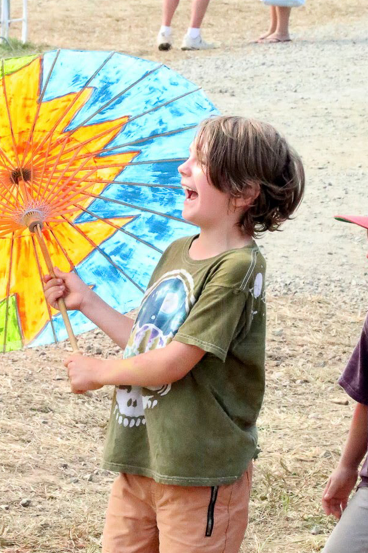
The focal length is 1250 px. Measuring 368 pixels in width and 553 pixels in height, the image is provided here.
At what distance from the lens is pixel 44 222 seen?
2.94 metres

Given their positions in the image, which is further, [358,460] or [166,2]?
[166,2]

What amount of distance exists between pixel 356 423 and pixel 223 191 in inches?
26.0

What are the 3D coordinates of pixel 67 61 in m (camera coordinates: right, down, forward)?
(-0.27, -0.49, 2.89)

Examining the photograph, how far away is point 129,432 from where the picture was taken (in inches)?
104

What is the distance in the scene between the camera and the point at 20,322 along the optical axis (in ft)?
9.91

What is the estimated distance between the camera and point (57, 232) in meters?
3.01

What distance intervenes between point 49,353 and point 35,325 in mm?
2435

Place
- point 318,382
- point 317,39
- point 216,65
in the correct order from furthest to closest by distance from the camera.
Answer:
point 317,39 → point 216,65 → point 318,382

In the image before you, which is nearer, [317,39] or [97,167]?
[97,167]

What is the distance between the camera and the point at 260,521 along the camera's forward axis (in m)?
4.09

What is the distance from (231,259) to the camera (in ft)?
8.31

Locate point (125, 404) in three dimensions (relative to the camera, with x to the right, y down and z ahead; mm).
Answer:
(-125, 272, 2654)

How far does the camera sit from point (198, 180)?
2.61 m

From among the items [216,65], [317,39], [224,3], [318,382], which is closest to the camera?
[318,382]

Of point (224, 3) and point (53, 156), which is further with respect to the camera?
point (224, 3)

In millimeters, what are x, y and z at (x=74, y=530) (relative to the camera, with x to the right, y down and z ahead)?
(-346, 798, 3902)

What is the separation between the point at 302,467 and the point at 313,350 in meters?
1.18

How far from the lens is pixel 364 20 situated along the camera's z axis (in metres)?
14.9

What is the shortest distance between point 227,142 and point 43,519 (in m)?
1.85

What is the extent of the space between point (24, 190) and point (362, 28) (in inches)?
467

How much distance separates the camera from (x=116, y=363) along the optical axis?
2.58 m

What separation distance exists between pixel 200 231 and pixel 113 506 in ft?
2.21
